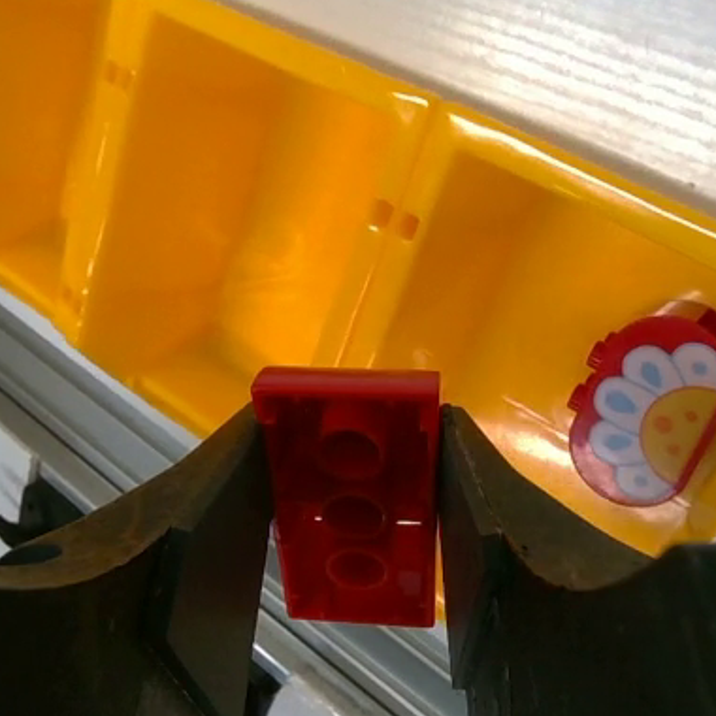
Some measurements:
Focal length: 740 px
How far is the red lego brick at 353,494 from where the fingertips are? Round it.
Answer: 0.02 meters
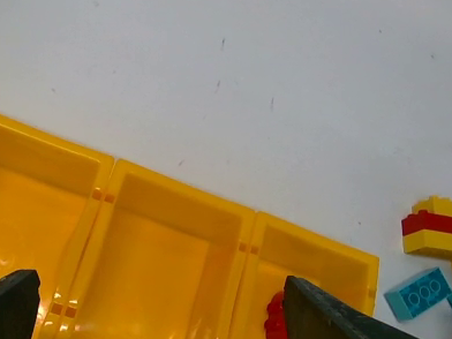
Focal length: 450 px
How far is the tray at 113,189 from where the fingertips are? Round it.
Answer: 0.20 meters
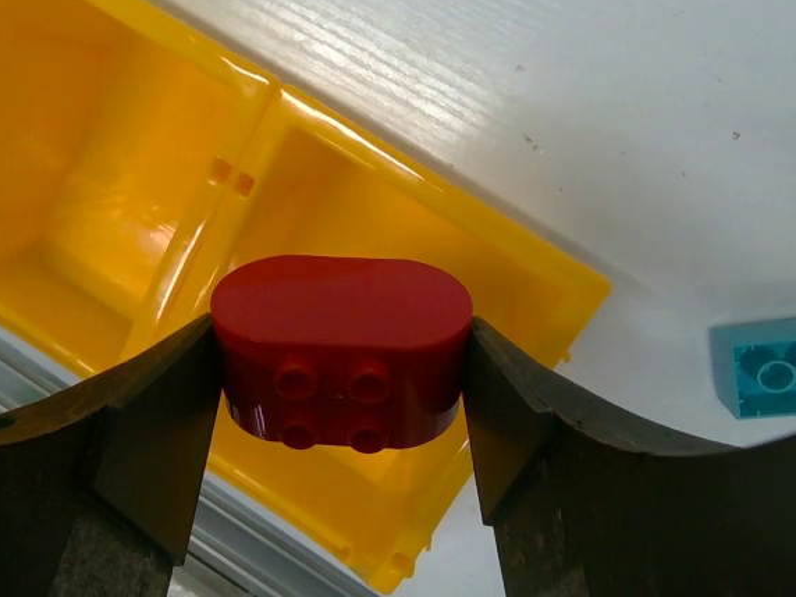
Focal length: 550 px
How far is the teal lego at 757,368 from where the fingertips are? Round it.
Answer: 0.17 meters
